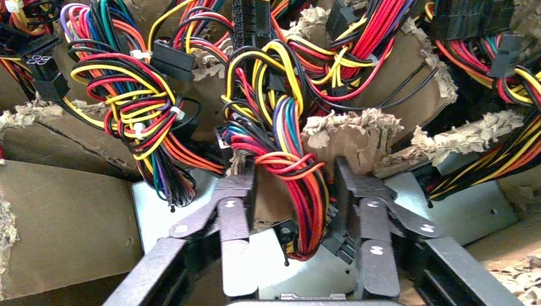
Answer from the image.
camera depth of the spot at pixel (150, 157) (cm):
17.9
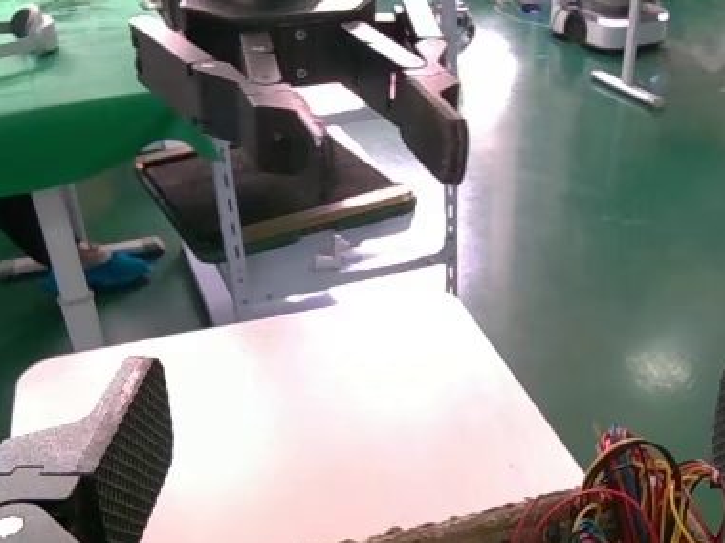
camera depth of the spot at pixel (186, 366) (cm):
105.7
